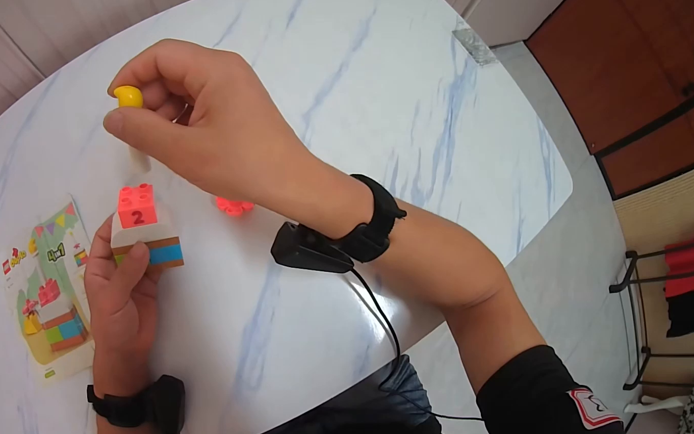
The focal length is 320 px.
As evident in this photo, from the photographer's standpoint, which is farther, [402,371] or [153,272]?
[402,371]

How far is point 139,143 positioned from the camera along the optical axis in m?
0.140

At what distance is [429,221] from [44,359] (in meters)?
0.468

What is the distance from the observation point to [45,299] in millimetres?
235

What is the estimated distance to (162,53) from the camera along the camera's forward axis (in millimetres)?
132

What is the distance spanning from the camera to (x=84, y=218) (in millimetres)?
274

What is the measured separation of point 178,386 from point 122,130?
24.7 cm

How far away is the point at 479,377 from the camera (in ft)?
0.745

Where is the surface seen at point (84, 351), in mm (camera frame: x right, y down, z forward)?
(-292, 159, 240)

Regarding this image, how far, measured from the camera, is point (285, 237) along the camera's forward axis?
0.800 ft

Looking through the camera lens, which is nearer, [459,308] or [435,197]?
[459,308]

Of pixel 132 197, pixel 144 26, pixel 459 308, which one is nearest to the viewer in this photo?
pixel 132 197

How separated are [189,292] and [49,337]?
0.693ft

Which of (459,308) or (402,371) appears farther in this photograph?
(402,371)

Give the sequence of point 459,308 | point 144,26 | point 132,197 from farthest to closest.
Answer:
1. point 144,26
2. point 459,308
3. point 132,197

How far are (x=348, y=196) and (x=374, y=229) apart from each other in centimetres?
3.2

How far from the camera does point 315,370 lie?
30.9 cm

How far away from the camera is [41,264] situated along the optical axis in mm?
240

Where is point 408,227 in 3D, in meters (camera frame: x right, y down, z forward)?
(0.047, 0.008, 0.235)

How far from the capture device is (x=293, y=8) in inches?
15.91

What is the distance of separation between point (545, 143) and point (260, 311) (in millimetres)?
526

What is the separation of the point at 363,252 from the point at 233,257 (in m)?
0.162

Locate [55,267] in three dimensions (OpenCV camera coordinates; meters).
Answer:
(-0.340, 0.062, 0.249)
